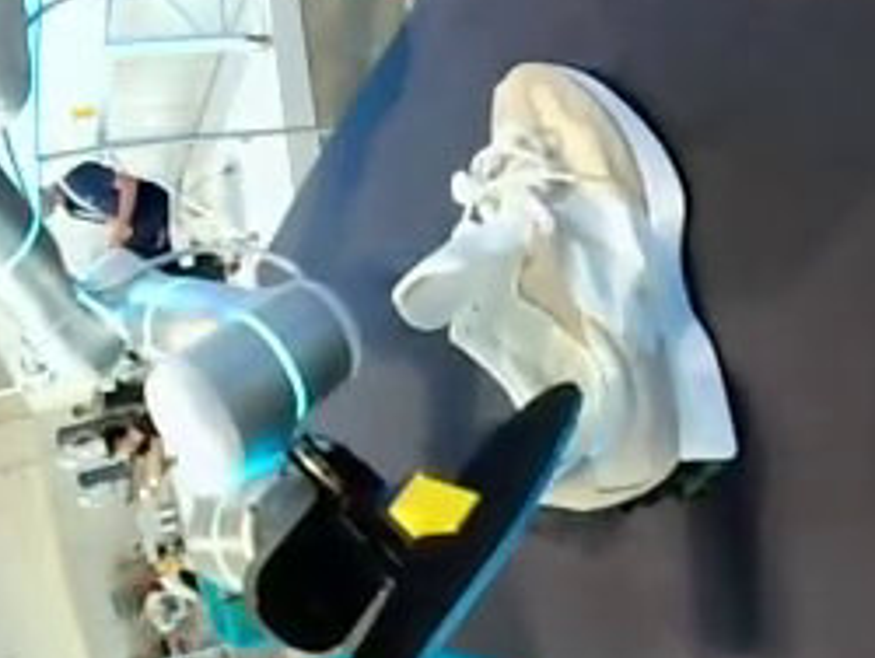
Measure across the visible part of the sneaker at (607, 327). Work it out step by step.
True size ≈ 23.5 cm
Edges: (474, 156), (717, 468)
Size in pixels = √((717 - 474)² + (468 - 156)²) = 395 px
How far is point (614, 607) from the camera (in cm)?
54.6
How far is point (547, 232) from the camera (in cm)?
37.7
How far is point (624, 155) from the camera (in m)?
0.399
